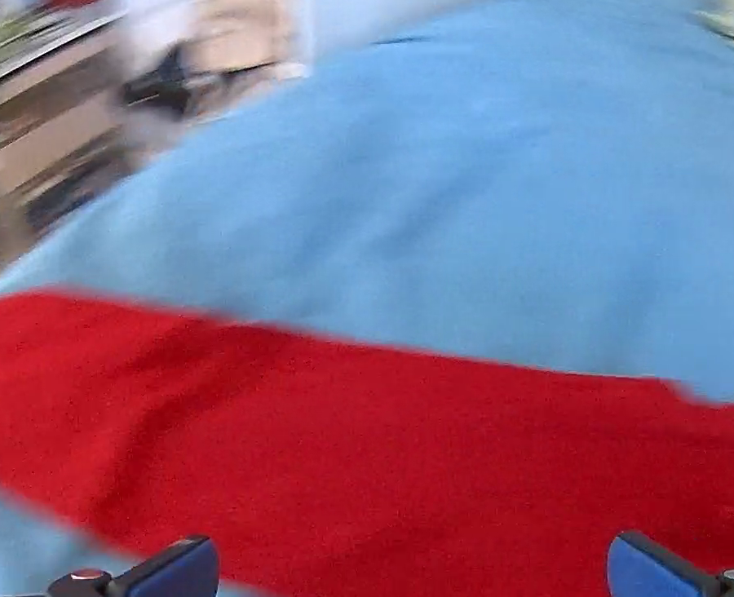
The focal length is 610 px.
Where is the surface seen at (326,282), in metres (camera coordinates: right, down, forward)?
(-0.021, -0.009, 0.320)

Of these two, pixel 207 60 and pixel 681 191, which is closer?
pixel 681 191

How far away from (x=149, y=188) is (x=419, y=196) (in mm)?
171

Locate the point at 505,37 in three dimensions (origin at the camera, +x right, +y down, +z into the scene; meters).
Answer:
(0.135, -0.275, 0.578)

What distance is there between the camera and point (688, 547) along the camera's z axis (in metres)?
0.21

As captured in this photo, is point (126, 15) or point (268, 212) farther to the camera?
point (126, 15)

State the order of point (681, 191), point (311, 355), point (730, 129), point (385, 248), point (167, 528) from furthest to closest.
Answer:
1. point (730, 129)
2. point (681, 191)
3. point (385, 248)
4. point (311, 355)
5. point (167, 528)

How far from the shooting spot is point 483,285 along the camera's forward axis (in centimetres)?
32.7

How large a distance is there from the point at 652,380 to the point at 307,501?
0.594 ft

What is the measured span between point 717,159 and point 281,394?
436mm

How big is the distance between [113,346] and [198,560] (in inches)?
7.39

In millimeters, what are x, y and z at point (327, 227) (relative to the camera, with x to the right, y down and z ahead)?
(-23, -41, 350)

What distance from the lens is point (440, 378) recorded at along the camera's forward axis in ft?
0.91

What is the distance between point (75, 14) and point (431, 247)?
74.0 cm

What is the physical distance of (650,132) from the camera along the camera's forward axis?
0.48 m

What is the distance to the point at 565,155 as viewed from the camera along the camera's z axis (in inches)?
17.09

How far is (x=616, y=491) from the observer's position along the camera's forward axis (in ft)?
0.77

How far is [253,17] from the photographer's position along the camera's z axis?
725mm

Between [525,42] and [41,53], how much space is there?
62.3 centimetres

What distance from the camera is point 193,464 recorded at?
23.7 cm

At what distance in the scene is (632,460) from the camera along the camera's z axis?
0.25 m

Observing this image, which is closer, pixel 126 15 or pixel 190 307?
pixel 190 307

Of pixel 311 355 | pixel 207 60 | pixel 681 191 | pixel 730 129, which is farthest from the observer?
pixel 207 60
